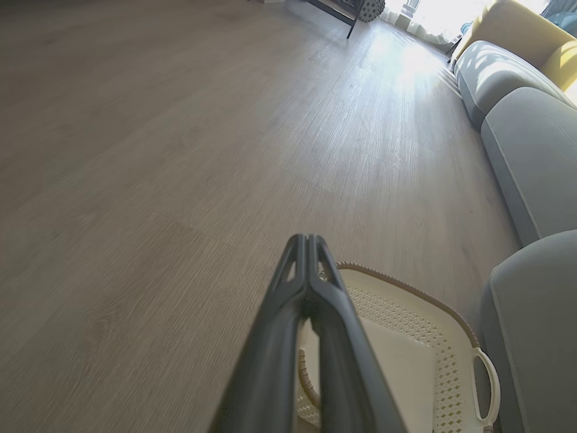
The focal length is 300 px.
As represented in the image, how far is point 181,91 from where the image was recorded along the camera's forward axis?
96.0 cm

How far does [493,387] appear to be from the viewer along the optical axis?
39.5 centimetres

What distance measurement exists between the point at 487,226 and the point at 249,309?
908mm

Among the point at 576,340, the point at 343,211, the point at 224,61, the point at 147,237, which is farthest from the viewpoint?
the point at 224,61

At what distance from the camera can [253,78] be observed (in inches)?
46.33

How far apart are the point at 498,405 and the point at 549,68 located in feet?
9.017

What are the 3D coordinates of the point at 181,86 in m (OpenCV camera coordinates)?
(-0.350, -0.427, 0.980)

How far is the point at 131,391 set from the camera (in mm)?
423

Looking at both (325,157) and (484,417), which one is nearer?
(484,417)

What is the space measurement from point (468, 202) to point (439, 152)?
326mm

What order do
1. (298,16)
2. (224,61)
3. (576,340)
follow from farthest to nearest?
(298,16) → (224,61) → (576,340)

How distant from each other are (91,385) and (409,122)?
148.0 cm

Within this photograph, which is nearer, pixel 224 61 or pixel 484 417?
pixel 484 417

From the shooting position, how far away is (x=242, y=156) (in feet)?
2.741

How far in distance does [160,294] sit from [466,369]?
523 mm

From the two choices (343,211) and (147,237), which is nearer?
(147,237)

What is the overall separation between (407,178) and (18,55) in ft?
4.120

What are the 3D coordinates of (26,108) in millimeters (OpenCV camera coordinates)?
(-629, -260, 725)

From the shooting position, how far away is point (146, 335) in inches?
18.75

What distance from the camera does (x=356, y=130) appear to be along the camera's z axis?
45.68 inches

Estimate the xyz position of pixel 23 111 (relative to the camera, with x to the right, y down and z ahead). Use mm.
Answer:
(-627, -248, 713)

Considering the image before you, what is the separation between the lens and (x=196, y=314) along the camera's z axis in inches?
20.34

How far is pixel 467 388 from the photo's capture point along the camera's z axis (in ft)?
1.418
